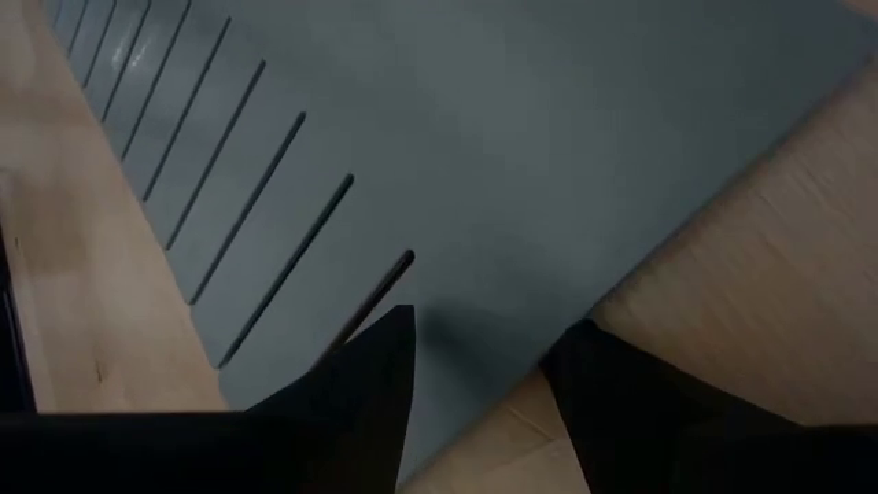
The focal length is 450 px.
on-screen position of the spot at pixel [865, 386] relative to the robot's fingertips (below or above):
Below.
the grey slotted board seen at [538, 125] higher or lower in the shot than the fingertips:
Higher.
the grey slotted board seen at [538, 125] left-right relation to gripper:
Right.
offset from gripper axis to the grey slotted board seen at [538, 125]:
11 mm right and 47 mm up.
